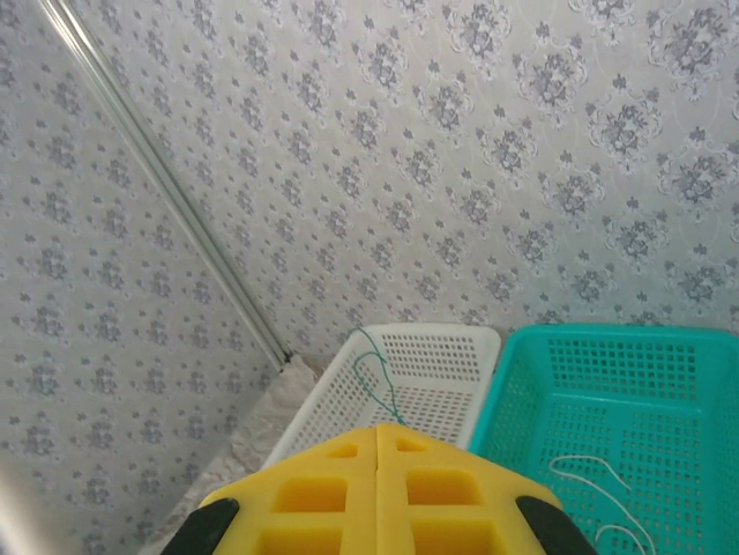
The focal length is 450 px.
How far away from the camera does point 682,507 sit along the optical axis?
47.2 centimetres

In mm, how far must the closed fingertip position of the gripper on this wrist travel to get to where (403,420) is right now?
649

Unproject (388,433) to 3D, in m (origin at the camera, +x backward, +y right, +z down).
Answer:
(-0.087, 0.003, 0.030)

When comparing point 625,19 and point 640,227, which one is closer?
point 625,19

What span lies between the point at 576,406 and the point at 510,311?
0.156 m

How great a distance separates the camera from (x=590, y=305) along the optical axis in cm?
58.6

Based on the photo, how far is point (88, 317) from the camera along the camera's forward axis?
716 mm

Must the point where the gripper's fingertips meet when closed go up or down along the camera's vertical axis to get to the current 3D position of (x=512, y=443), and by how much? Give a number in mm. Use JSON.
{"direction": "down", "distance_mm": 171}

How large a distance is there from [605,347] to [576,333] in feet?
0.126

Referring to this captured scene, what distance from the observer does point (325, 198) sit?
0.689m

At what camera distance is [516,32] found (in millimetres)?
437

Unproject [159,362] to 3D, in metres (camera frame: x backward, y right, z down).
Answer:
(-0.812, -0.382, 0.153)

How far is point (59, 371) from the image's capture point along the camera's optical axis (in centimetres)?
68.1

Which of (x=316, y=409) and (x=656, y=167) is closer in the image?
(x=656, y=167)

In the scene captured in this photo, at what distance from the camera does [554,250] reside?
56.2 centimetres

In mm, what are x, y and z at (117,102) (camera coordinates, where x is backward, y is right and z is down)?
(-748, -425, -294)

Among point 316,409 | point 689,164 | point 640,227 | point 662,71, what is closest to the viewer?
point 662,71

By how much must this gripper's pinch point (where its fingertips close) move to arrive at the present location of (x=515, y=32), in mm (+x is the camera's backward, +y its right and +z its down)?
(-344, 140, -275)

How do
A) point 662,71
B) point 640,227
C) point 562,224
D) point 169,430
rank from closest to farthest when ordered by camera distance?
point 662,71
point 640,227
point 562,224
point 169,430

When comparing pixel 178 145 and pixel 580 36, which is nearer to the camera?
pixel 580 36

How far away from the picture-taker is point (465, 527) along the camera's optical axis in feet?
0.192

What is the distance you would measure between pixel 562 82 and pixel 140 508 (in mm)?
899

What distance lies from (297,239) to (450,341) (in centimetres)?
31.0

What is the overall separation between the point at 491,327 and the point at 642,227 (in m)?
0.265

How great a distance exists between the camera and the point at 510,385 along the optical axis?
58.5 cm

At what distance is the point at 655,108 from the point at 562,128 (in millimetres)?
83

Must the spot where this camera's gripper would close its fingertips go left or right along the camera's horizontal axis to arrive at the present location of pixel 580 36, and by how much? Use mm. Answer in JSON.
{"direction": "right", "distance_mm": 193}
